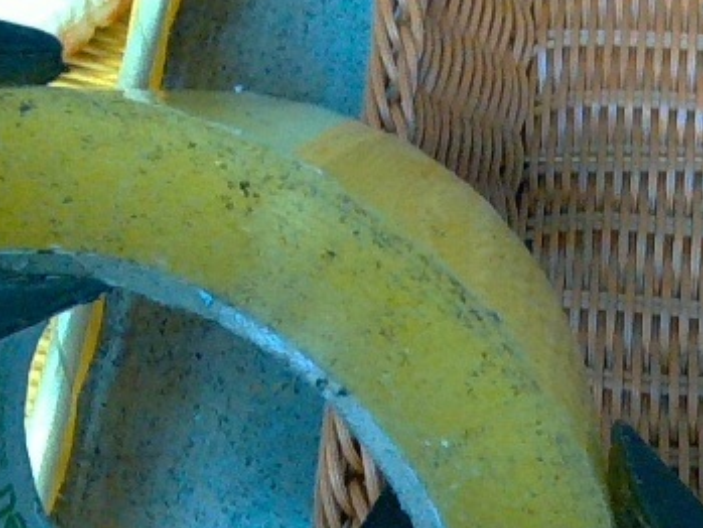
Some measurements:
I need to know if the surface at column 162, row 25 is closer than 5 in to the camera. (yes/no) No
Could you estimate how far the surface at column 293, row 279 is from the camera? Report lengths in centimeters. 7 cm
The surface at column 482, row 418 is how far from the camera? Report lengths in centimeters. 7 cm
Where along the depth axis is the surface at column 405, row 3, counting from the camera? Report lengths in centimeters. 21 cm
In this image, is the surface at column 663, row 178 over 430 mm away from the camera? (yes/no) No
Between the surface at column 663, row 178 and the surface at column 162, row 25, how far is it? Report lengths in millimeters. 160 mm
